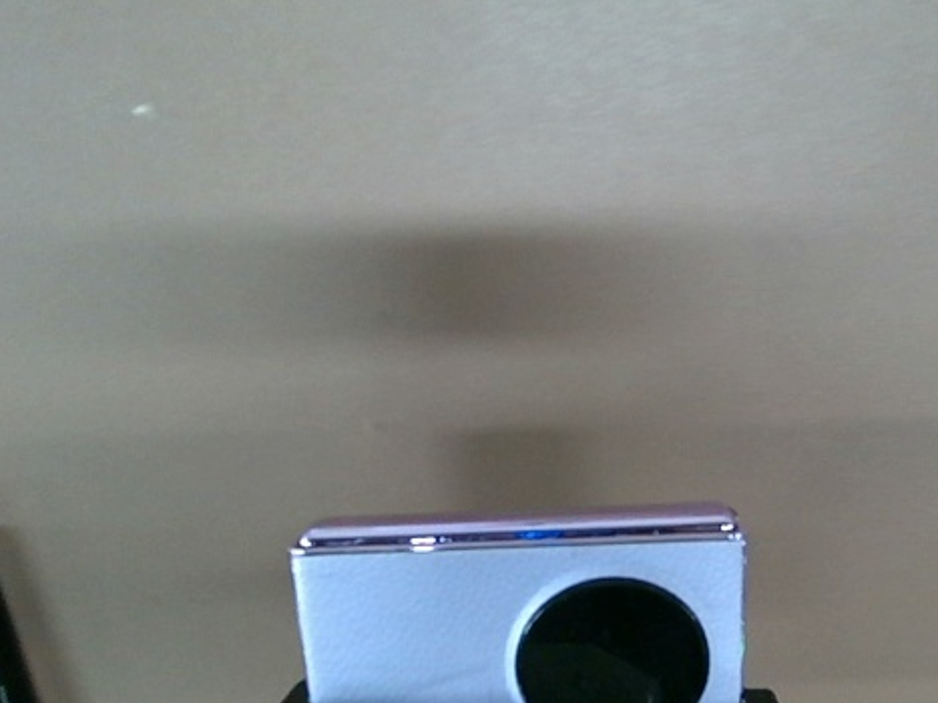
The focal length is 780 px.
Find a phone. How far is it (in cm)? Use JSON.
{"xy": [527, 675], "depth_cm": 12.6}
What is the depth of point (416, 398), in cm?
22.0
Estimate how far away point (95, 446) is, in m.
0.222
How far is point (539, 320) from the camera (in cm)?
21.5
